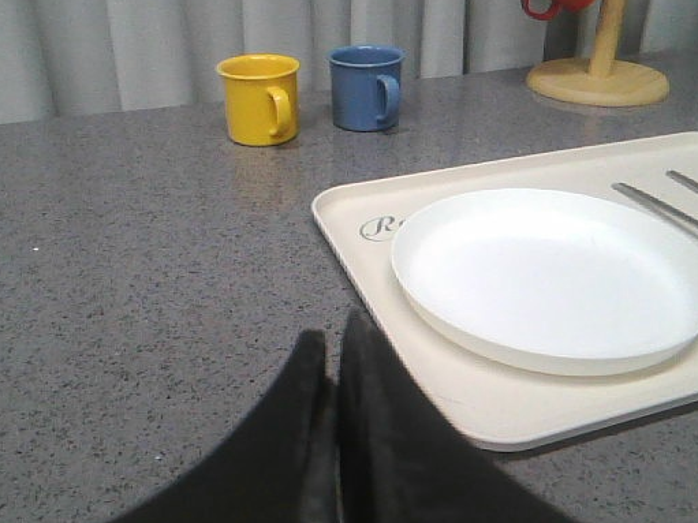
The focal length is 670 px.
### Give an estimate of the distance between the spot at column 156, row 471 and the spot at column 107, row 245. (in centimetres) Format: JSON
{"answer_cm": 21.6}

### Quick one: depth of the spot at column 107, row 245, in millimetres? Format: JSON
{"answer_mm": 466}

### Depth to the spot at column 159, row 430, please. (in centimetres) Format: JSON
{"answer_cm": 31.6}

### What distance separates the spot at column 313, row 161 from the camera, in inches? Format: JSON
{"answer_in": 23.1}

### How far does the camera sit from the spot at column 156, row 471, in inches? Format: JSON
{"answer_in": 11.6}

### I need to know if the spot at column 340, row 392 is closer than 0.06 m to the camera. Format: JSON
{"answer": false}

